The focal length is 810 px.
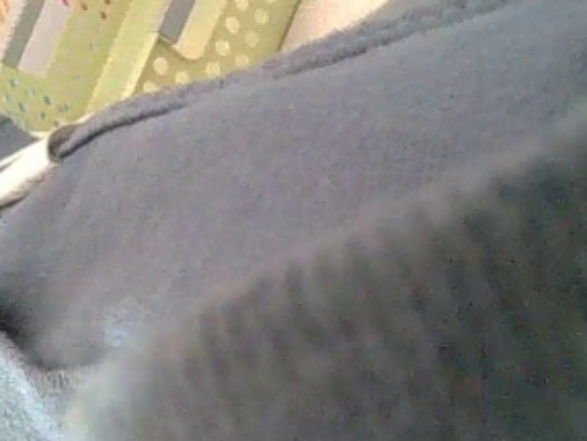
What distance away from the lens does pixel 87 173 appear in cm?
11.6

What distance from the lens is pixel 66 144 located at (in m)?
0.12

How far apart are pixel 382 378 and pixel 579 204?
1.9 cm

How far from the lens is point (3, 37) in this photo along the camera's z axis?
77.2cm

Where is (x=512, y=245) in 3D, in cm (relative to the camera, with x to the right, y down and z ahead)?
(1.5, 0.2, 5.7)

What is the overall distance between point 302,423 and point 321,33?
0.45m

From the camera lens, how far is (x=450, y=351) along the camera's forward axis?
0.184 ft

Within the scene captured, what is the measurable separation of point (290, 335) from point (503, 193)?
0.02 m

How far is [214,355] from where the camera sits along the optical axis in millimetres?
59

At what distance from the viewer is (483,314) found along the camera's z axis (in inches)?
2.22

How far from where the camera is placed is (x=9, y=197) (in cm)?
12.4

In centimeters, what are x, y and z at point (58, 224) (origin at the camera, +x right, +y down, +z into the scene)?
(-3.4, 0.1, 11.5)

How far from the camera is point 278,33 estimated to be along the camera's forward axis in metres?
0.51

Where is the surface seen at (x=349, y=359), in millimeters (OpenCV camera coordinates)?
(4, 10, 57)

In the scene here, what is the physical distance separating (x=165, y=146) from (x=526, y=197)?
6.1 centimetres

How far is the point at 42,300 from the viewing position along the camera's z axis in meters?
0.11

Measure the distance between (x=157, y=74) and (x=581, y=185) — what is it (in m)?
0.42
